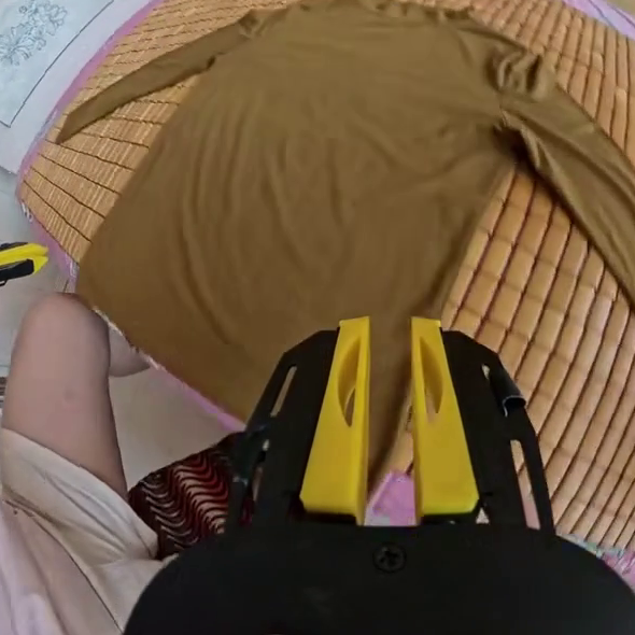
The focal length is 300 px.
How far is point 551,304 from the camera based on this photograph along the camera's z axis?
23.6 cm

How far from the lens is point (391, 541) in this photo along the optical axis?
0.146 ft

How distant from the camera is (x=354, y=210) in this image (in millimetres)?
305

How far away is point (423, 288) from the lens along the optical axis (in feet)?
0.907

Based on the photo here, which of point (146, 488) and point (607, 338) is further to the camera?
point (146, 488)

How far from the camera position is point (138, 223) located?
1.295 ft

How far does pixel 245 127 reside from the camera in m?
0.365

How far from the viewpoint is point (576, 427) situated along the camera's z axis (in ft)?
0.705

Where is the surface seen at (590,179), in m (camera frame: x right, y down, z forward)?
(0.309, -0.170, 0.233)

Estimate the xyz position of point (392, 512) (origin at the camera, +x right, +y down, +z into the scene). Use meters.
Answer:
(0.067, 0.201, 0.266)

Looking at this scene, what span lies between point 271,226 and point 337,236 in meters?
0.076

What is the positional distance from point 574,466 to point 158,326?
502mm

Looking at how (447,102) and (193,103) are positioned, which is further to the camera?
(193,103)

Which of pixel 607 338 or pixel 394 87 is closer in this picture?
pixel 607 338

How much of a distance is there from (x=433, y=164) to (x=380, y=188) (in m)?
0.067

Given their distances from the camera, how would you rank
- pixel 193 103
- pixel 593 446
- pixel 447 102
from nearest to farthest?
pixel 593 446
pixel 447 102
pixel 193 103

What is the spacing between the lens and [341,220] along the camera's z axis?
307 mm

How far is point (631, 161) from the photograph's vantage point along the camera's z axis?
21.3 cm

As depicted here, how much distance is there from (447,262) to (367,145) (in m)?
0.166

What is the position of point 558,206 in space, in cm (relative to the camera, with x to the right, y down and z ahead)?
(25.3, -12.6, 24.3)

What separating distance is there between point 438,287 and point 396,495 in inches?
8.37

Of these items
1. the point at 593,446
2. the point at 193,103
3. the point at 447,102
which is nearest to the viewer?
the point at 593,446

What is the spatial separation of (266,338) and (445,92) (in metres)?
0.373
